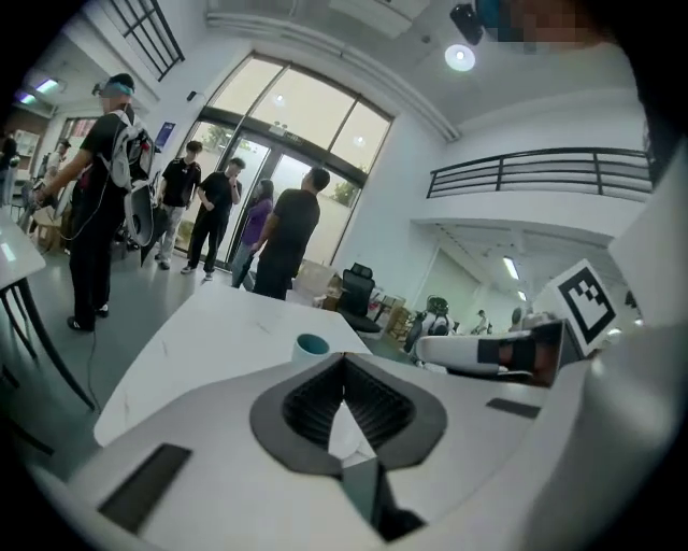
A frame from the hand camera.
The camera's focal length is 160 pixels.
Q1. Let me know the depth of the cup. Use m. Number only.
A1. 0.37

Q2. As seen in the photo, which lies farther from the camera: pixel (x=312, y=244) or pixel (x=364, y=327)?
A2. pixel (x=312, y=244)

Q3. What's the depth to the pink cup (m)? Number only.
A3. can't see any pink cup

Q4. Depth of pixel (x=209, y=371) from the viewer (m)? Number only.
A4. 0.26

